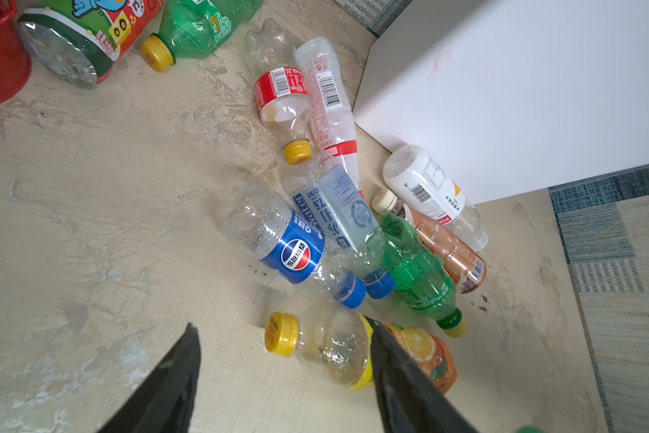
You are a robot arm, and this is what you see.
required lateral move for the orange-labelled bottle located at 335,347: Right.
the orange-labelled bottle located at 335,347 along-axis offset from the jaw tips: 9.0 cm.
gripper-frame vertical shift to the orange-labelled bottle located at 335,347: Down: 13.9 cm.
